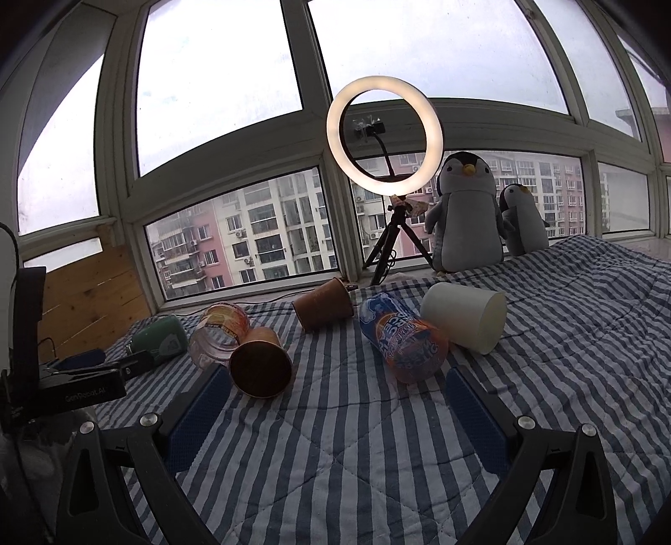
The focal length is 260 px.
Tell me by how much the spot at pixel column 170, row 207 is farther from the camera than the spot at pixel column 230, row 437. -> Roughly 0.444 m.
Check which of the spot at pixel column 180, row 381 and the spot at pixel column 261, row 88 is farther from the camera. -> My answer is the spot at pixel column 261, row 88.
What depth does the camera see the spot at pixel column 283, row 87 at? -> That's 0.528 m.
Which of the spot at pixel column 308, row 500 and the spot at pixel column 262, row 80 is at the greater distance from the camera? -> The spot at pixel column 262, row 80 is the more distant one.
